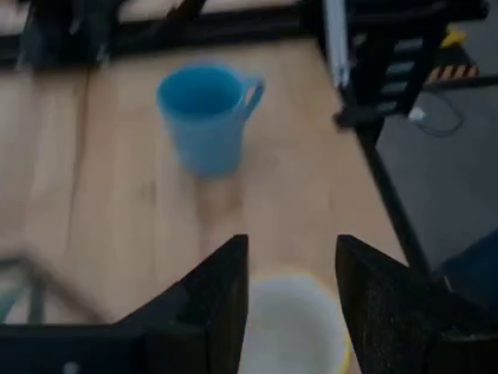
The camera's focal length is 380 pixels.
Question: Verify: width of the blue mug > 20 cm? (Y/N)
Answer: N.

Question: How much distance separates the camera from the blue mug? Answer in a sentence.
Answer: The camera depth at the blue mug is 41.5 cm.

